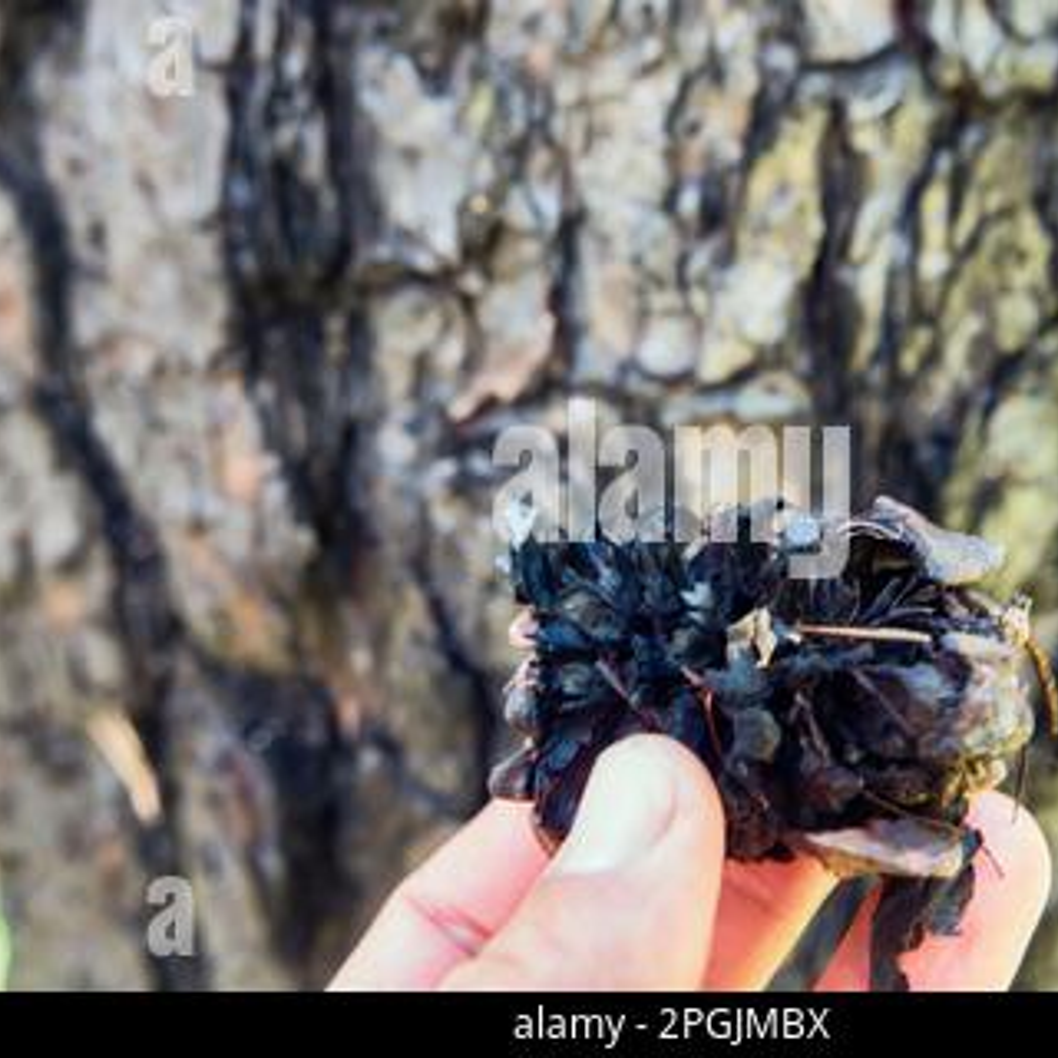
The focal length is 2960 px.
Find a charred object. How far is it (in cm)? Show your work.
Position in the image: (788, 689)
Edges: (530, 623), (1019, 748)
Apparent span = √((1019 - 530)² + (748 - 623)²) = 505 px
Actual span ≈ 6.8 cm
Distance from the camera = focal length × actual span / apparent span = 2960 × 6.8 / 505 = 39.9 cm
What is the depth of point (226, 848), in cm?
53.7
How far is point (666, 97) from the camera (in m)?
0.49
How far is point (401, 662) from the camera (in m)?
0.52
